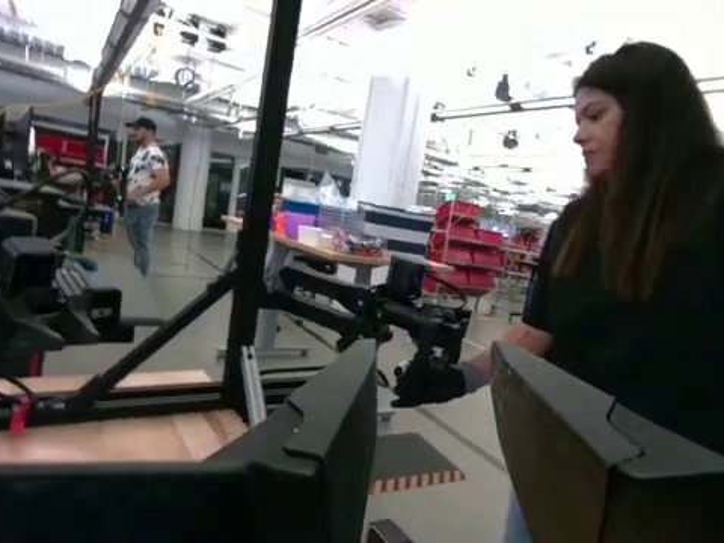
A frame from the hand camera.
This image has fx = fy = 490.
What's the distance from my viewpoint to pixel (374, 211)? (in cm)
291 cm
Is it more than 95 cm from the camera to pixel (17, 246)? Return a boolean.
false
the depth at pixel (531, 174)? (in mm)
4962 mm
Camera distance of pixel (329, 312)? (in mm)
1017 mm
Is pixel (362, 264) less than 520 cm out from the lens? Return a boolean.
true
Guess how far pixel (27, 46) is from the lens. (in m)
4.64 m
